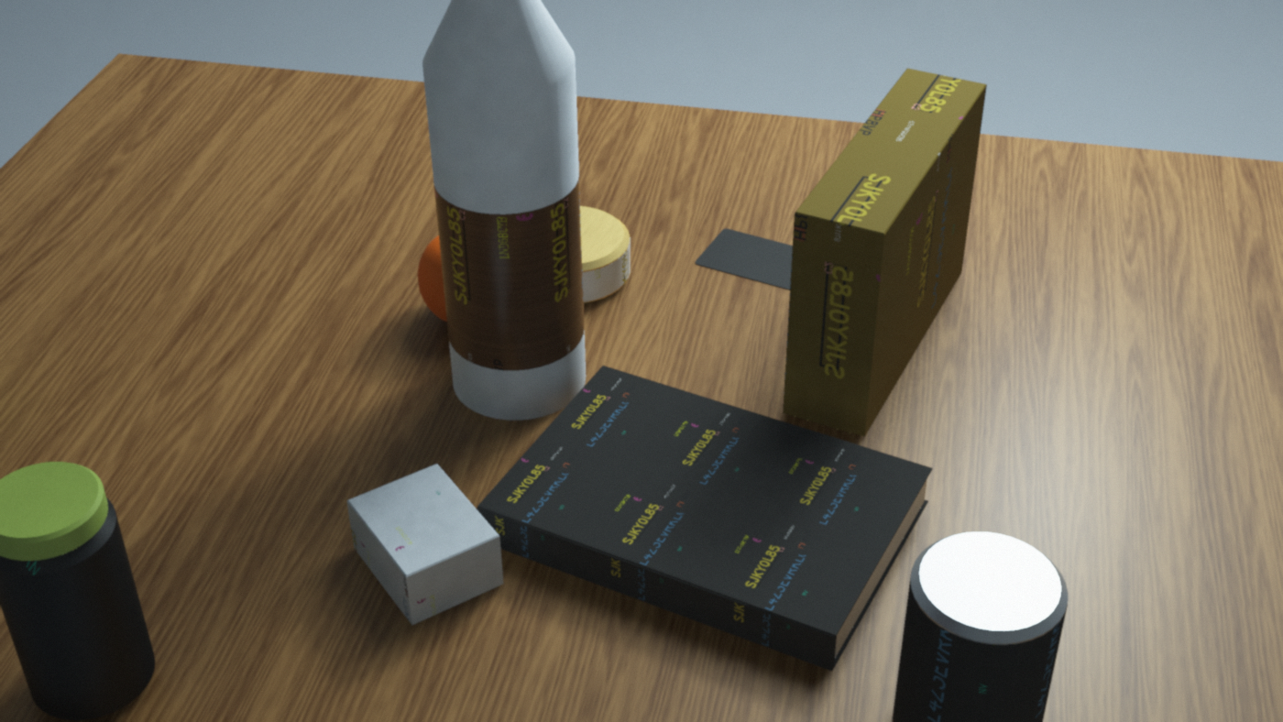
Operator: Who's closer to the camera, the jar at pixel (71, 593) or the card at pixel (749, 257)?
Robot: The jar
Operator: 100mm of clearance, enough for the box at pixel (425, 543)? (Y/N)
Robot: Y
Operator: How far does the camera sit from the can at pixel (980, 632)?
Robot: ~748mm
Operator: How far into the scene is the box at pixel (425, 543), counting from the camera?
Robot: ~900mm
